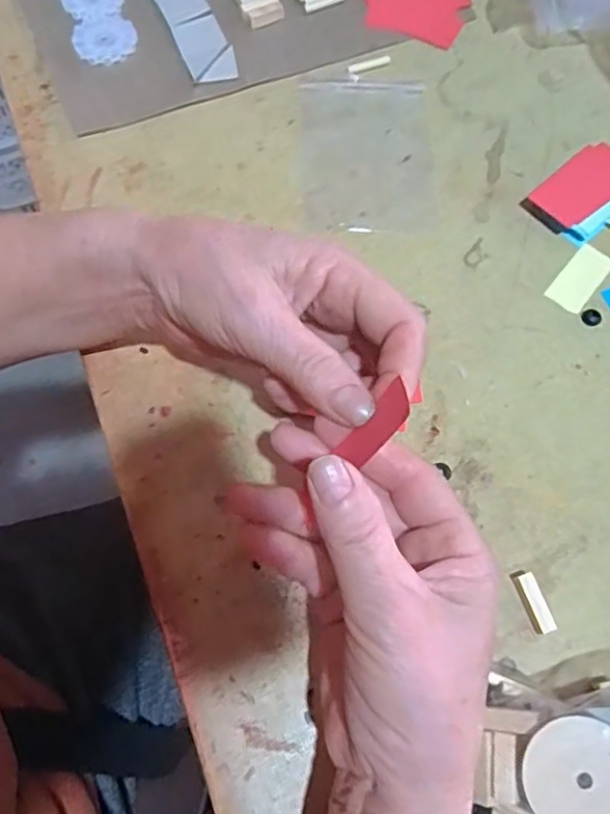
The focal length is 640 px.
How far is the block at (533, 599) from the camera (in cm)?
28.8
